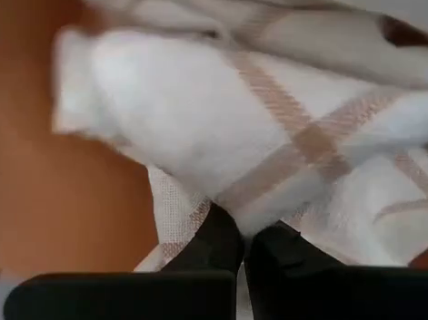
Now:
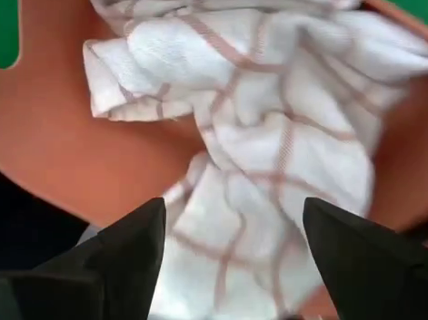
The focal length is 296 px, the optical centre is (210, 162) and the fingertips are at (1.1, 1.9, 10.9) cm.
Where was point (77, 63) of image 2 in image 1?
[44, 55]
